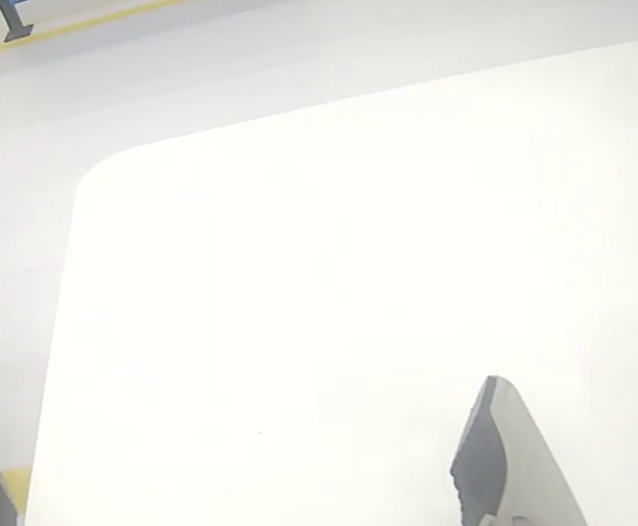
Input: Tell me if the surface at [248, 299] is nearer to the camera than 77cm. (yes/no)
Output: yes
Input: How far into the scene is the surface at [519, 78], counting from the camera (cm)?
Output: approximately 47.7cm
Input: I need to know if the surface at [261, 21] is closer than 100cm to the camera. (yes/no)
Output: no
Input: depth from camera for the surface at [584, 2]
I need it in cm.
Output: approximately 217.9cm
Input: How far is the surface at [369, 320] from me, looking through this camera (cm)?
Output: approximately 31.2cm
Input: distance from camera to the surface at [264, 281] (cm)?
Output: approximately 34.1cm
